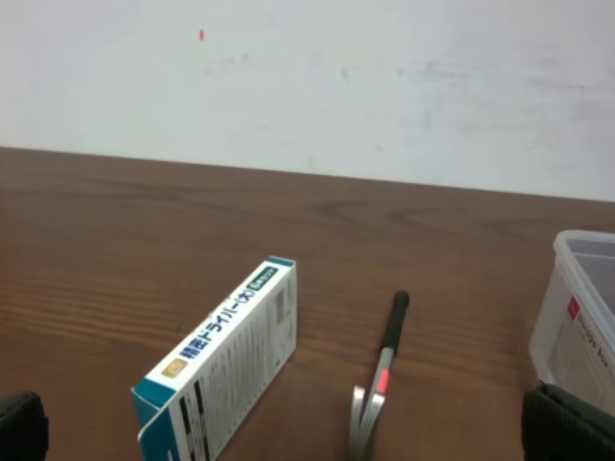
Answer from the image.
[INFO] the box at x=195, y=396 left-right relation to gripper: Left.
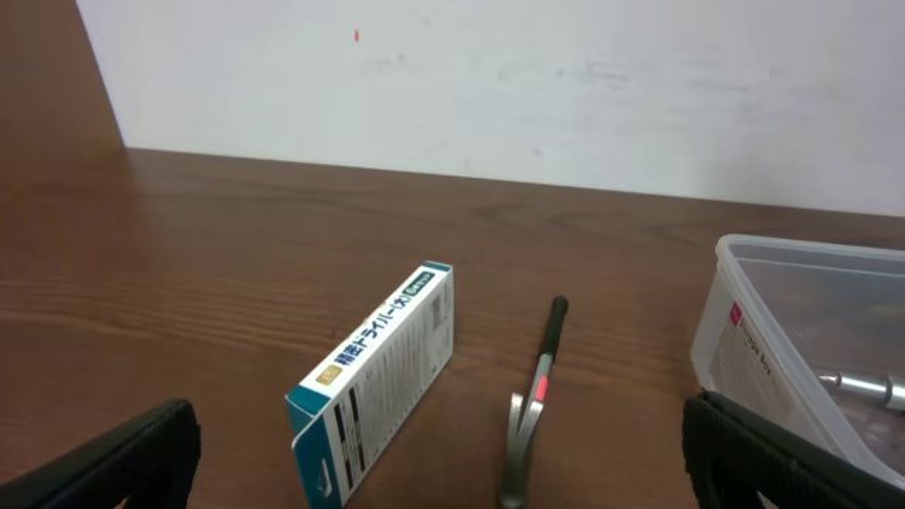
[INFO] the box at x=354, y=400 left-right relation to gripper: Left.
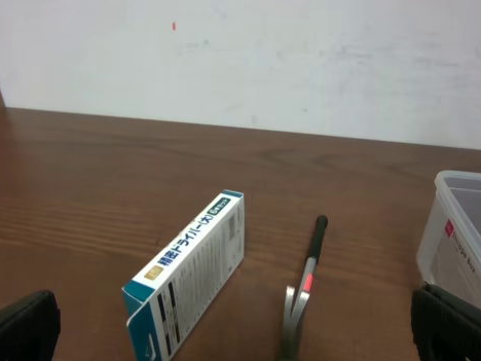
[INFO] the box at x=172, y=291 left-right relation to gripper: Left.
